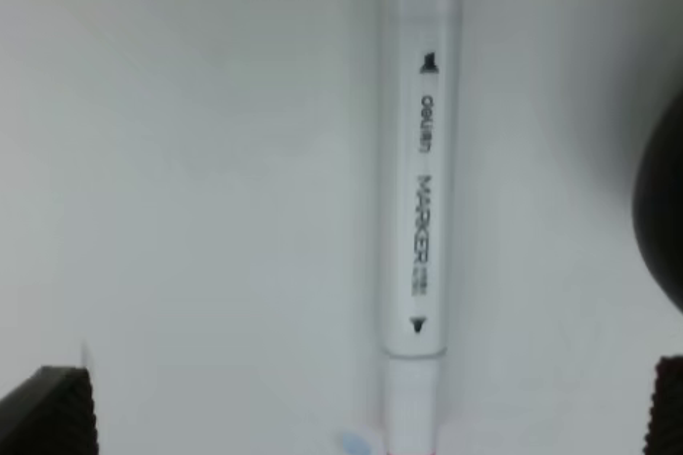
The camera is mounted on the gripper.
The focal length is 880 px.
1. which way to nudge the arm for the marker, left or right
Right
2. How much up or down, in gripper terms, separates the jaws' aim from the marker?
Up: 10 mm
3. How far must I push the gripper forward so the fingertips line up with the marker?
62 mm
